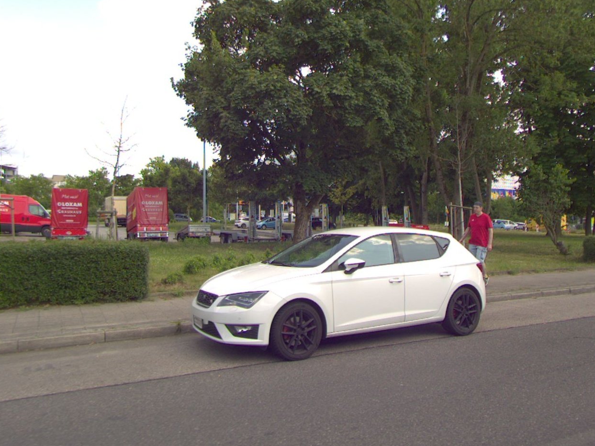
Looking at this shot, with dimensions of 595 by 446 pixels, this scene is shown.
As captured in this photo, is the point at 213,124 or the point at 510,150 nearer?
the point at 213,124

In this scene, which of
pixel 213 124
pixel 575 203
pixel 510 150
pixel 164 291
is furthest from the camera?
pixel 575 203

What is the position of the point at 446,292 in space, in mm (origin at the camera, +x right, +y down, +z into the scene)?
(1984, 886, 6445)

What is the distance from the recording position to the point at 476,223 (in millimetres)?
11031

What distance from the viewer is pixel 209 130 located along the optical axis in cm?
1816

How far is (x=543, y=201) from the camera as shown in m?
21.5

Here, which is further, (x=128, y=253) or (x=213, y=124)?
(x=213, y=124)

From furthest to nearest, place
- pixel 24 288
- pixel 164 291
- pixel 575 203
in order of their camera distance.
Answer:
pixel 575 203 → pixel 164 291 → pixel 24 288

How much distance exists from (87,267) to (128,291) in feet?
2.63

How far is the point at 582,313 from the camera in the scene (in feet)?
26.2

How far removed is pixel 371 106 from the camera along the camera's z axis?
52.9 feet

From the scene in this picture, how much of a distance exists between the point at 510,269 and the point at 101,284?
10.8 metres

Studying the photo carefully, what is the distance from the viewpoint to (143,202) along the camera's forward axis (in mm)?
20185

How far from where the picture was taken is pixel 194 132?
18649 millimetres

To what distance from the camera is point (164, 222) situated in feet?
67.6

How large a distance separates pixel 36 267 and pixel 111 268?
116cm

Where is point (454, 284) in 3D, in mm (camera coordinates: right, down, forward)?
(2118, 802, 6561)

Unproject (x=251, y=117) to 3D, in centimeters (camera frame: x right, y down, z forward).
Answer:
(-162, -350, 1609)

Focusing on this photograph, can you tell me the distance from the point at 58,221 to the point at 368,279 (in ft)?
55.3

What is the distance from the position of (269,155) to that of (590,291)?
14.6 metres

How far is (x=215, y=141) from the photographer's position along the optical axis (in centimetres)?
1885

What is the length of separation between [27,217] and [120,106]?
21.5 metres

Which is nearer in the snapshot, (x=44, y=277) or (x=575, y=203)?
(x=44, y=277)
